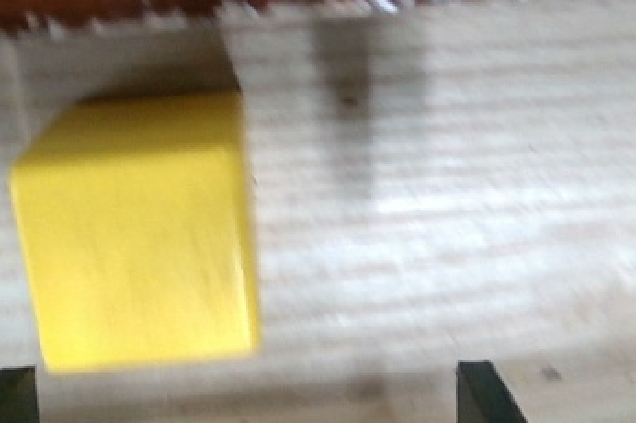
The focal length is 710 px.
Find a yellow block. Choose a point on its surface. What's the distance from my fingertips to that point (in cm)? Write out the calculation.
Where the fingertips would meet: pixel (248, 376), depth ≈ 16.4 cm
Yellow block: pixel (142, 228), depth ≈ 15.2 cm
Forward = object depth - fingertip depth = 15.2 - 16.4 = -1.2 cm
Right of the fingertips ≈ -2.2 cm
Down from the fingertips ≈ -3.6 cm
Distance = √(forward² + right² + down²) = √((-1.2)² + (-2.2)² + (-3.6)²) = 4.4 cm
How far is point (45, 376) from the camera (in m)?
0.217
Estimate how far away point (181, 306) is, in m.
0.156
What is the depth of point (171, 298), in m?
0.156
